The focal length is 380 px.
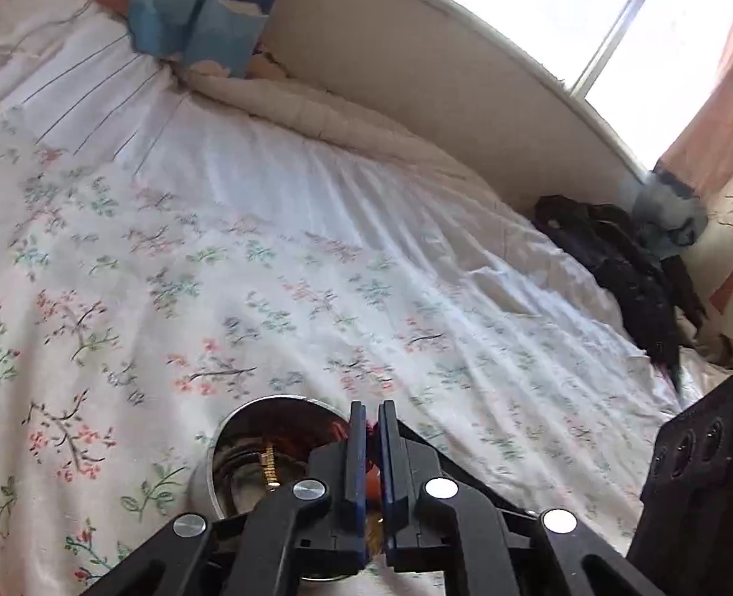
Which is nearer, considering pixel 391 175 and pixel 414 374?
pixel 414 374

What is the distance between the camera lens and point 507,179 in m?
1.04

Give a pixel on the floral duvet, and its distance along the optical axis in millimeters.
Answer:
(119, 317), 221 millimeters

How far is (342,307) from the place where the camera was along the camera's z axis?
36.6cm

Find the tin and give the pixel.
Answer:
(219, 460)

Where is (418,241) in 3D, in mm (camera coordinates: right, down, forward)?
(80, -88, 588)

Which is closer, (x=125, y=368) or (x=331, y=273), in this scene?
(x=125, y=368)

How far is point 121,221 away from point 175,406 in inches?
8.28

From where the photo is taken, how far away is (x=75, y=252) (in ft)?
0.80

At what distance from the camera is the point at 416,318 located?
1.328 ft

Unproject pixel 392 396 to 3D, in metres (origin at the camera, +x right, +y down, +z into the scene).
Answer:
(0.020, 0.073, 0.281)

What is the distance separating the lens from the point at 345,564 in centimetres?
6.2

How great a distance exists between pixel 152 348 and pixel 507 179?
1.06m

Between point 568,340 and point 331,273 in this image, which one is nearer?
point 331,273

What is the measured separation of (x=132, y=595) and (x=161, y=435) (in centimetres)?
15.4

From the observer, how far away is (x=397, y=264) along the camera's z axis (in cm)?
47.3

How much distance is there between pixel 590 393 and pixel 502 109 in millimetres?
787

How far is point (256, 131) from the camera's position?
59.8 cm

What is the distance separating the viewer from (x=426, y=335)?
388mm

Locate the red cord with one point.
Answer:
[340,429]
